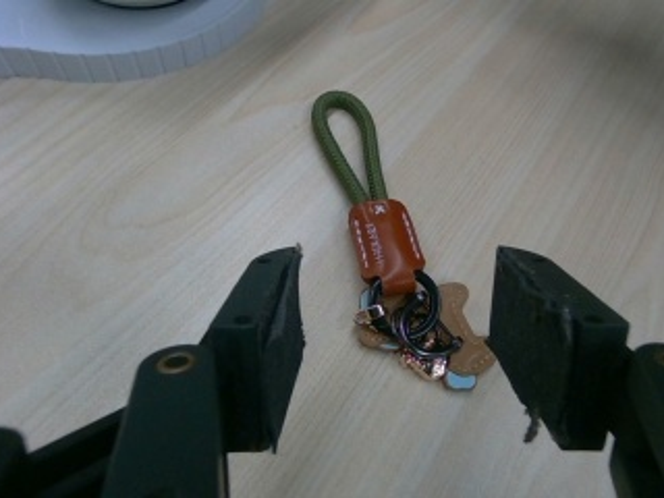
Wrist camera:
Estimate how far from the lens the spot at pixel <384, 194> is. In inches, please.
7.5 in.
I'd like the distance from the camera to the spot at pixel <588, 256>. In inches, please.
8.0 in.
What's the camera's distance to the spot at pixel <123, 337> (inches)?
6.4 in.
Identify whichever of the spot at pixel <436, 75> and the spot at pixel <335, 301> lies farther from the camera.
The spot at pixel <436, 75>.
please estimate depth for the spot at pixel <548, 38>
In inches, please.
10.4 in.
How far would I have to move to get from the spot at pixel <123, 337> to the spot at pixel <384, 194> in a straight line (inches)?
4.4 in.
